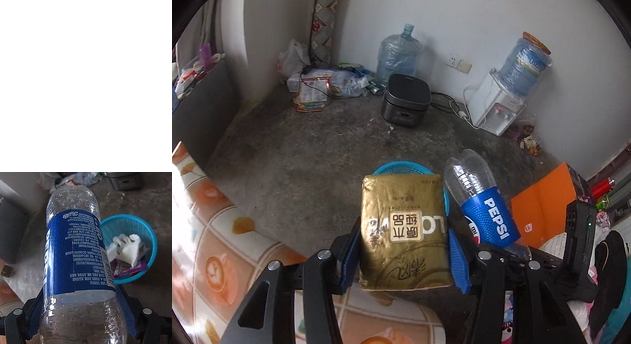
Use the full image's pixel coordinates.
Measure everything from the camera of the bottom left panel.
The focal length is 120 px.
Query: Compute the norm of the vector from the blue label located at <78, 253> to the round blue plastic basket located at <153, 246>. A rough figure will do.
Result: approx. 0.33 m
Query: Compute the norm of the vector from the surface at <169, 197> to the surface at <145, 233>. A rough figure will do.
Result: approx. 0.46 m
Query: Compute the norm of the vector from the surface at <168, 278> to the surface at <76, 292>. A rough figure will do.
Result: approx. 0.54 m
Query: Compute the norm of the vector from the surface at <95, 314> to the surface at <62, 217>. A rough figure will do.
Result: approx. 0.08 m
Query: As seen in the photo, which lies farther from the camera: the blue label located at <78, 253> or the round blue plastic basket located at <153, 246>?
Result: the round blue plastic basket
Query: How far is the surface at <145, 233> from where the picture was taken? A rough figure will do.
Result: approx. 0.40 m
